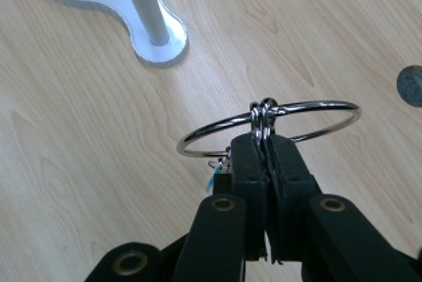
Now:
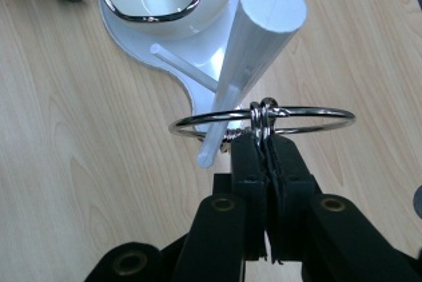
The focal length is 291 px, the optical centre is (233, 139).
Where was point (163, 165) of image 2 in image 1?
[112, 101]
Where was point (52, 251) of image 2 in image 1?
[7, 215]
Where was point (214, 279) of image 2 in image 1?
on the gripper
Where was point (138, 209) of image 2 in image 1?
[93, 152]
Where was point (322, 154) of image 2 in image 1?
[283, 58]
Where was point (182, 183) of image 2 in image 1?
[136, 117]
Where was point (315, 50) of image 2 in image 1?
out of view
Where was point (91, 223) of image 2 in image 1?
[45, 177]
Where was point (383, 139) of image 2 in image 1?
[347, 30]
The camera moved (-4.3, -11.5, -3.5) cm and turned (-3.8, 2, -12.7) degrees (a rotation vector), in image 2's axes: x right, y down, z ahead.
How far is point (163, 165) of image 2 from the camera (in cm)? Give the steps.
Same point in image 1: (112, 101)
Lens distortion: small
Corrected for the turn = (112, 101) rotated by (3.8, -2, 12.7) degrees = (112, 53)
Disparity in y = 53 - 165 = -112 px
Pixels from centre = 53 - 139 = -86 px
Depth = (focal length · move down - pixels from centre · move ahead) / disparity = (291 · (-11.5) - (-86) · (-3.5)) / (-112) = (-3346.5 - 301) / (-112) = -3647.5 / (-112) = 32.6 cm
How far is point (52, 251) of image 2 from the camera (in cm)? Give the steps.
Same point in image 1: (7, 215)
Lens distortion: small
Corrected for the turn = (7, 215) rotated by (3.8, -2, 12.7) degrees = (-17, 143)
Disparity in y = 143 - 251 = -108 px
Pixels from centre = 143 - 139 = 4 px
Depth = (focal length · move down - pixels from centre · move ahead) / disparity = (291 · (-11.5) - 4 · (-3.5)) / (-108) = (-3346.5 - (-14)) / (-108) = -3332.5 / (-108) = 30.9 cm
